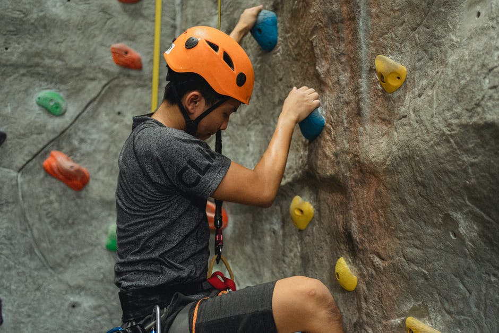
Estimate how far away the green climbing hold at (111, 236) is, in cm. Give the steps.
Edge pixels: (112, 224), (113, 251)
Real size ≈ 13.1 cm
Apparent size = √((113 − 112)² + (251 − 224)²) = 27 px
Focal length ≈ 510 px
Depth = focal length × real size ÷ apparent size = 510 × 13.1 ÷ 27 = 247.4 cm
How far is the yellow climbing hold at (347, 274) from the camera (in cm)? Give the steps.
Edge pixels: (336, 262), (355, 289)
Real size ≈ 11.4 cm
Apparent size = √((355 − 336)² + (289 − 262)²) = 33 px
Depth = focal length × real size ÷ apparent size = 510 × 11.4 ÷ 33 = 176.2 cm
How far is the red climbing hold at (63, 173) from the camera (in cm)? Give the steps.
Edge pixels: (47, 157), (87, 185)
Real size ≈ 22.2 cm
Apparent size = √((87 − 47)² + (185 − 157)²) = 49 px
Depth = focal length × real size ÷ apparent size = 510 × 22.2 ÷ 49 = 231.1 cm
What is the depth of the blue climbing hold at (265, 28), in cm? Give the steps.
Edge pixels: (265, 9), (265, 51)
Real size ≈ 17.1 cm
Apparent size = 51 − 9 = 42 px
Depth = focal length × real size ÷ apparent size = 510 × 17.1 ÷ 42 = 207.6 cm
